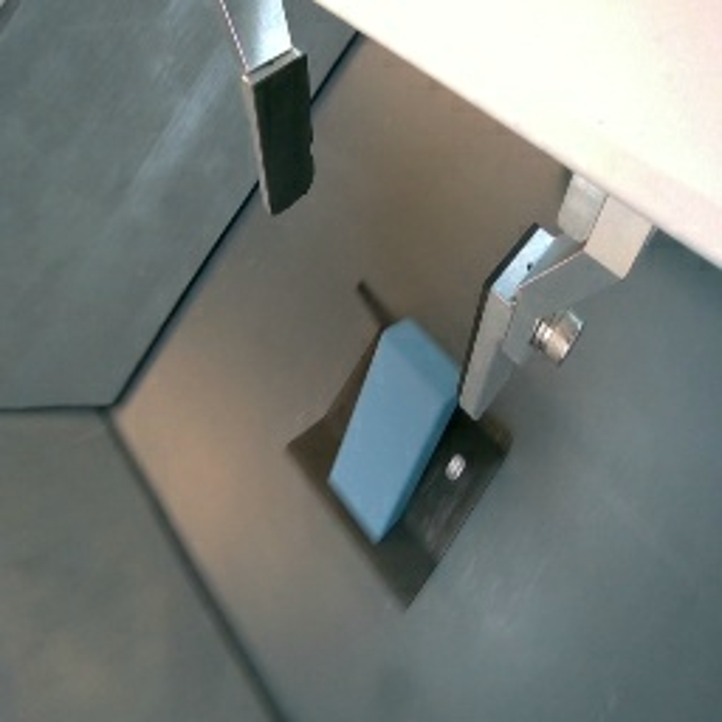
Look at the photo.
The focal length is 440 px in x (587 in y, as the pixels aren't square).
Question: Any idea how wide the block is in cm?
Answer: 5 cm

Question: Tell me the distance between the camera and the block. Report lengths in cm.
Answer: 26 cm

